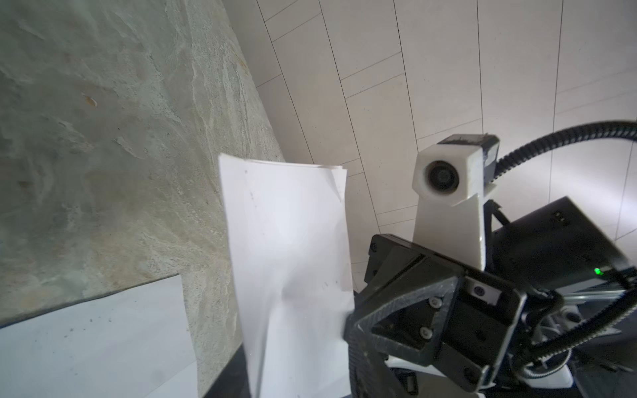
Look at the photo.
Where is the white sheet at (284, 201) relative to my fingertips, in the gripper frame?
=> 0.8 cm left / 5.3 cm up / 1.7 cm forward
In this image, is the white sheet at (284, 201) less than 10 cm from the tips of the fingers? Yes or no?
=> Yes
